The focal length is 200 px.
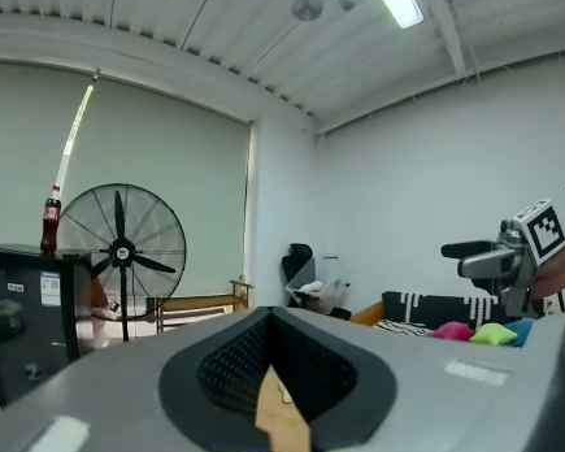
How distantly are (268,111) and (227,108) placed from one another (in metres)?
0.468

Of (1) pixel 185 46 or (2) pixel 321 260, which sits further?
(2) pixel 321 260

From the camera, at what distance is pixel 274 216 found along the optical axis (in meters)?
2.089

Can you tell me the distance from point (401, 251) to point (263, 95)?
2.261m

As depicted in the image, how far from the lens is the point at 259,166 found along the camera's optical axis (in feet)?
6.593

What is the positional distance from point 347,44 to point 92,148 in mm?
2410

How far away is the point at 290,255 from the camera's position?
2.179 metres

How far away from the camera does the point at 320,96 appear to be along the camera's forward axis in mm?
2110

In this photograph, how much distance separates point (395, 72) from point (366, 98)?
0.464 metres

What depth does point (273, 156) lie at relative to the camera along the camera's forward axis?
2.133 metres

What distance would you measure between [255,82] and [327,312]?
2549 mm

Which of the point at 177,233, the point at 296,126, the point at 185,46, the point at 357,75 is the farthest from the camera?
the point at 296,126

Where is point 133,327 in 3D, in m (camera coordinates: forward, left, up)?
(1.248, 1.180, -0.849)

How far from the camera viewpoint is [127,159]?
1316 mm

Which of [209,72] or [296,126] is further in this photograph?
[296,126]

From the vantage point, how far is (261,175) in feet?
6.595

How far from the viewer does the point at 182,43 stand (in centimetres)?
124.8

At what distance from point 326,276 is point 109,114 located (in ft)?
9.284

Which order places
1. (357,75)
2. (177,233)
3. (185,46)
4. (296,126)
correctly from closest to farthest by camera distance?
(177,233) → (185,46) → (357,75) → (296,126)

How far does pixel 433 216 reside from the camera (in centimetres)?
165.8

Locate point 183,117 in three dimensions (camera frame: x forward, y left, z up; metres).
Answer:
(1.644, 0.974, 1.078)

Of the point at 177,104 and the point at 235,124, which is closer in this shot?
the point at 177,104

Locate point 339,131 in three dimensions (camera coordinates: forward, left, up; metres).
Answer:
(2.489, -0.801, 1.284)
